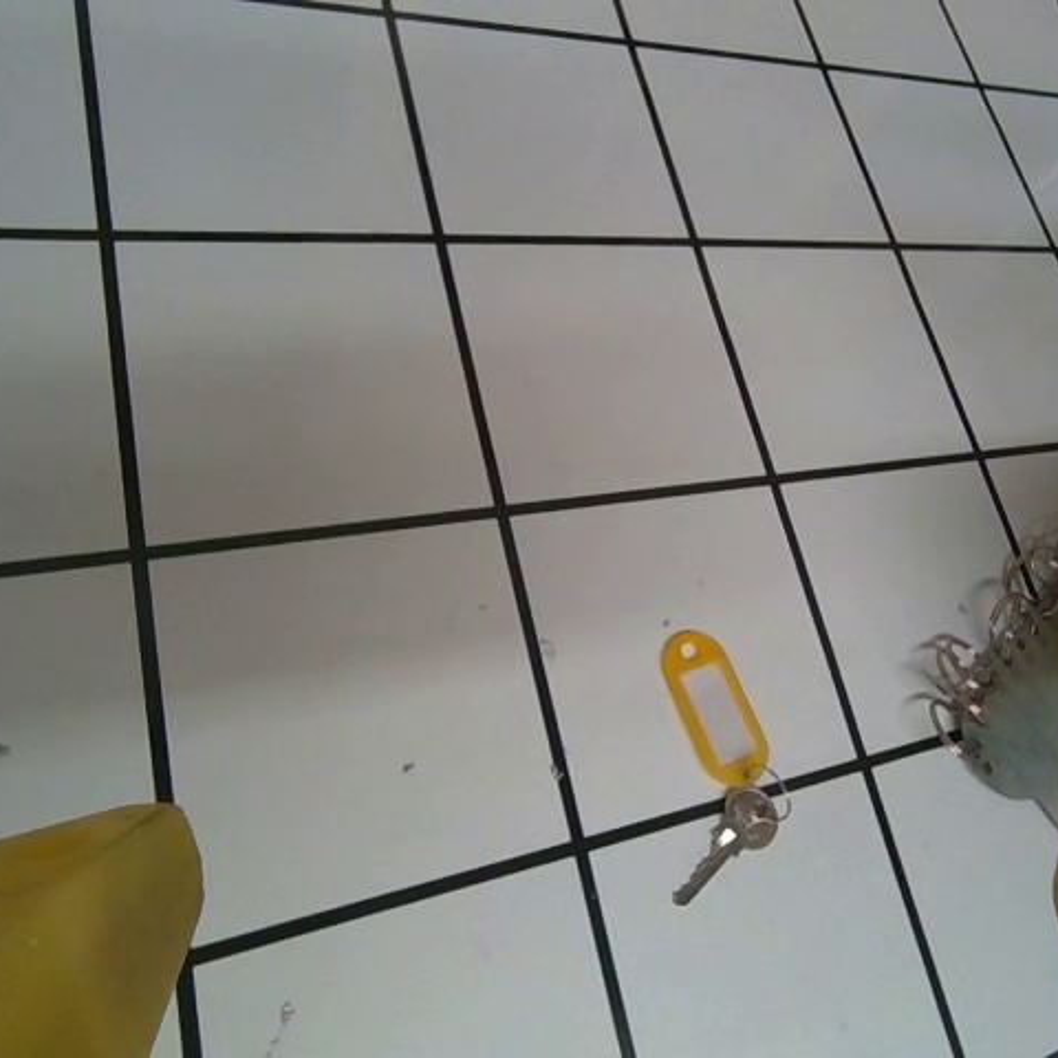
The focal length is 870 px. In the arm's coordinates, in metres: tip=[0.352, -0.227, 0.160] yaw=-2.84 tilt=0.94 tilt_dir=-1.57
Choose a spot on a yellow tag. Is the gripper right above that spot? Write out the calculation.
Yellow tag: pixel (710, 710)
Spot straight below the gripper: (405, 888)
Offset right in the picture ≈ 0.088 m
Offset up in the picture ≈ 0.052 m
Picture right, in the arm's axes = (cos(yaw), sin(yaw)) = (cos(-2.84), sin(-2.84)) = (-0.955, -0.297)
Picture up, in the arm's axes = (-sin(yaw), cos(yaw)) = (0.297, -0.955)
Move = offset right × picture right + offset up × picture up = 0.088 × (-0.955, -0.297) + 0.052 × (0.297, -0.955) = (-0.069, -0.076) m
Target = tip + move = (0.352, -0.227) + (-0.069, -0.076) = (0.283, -0.303) m
Distance to move = √((-0.069)² + (-0.076)²) = 0.103 m
Lined up (within 0.02 m)? 0.103 ≥ 0.02, so no
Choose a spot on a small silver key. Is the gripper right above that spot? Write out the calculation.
Small silver key: pixel (728, 838)
Spot straight below the gripper: (405, 888)
Offset right in the picture ≈ 0.092 m
Offset up in the picture ≈ 0.015 m
Picture right, in the arm's axes = (cos(yaw), sin(yaw)) = (cos(-2.84), sin(-2.84)) = (-0.955, -0.297)
Picture up, in the arm's axes = (-sin(yaw), cos(yaw)) = (0.297, -0.955)
Move = offset right × picture right + offset up × picture up = 0.092 × (-0.955, -0.297) + 0.015 × (0.297, -0.955) = (-0.083, -0.042) m
Target = tip + move = (0.352, -0.227) + (-0.083, -0.042) = (0.269, -0.269) m
Distance to move = √((-0.083)² + (-0.042)²) = 0.093 m
Lined up (within 0.02 m)? 0.093 ≥ 0.02, so no
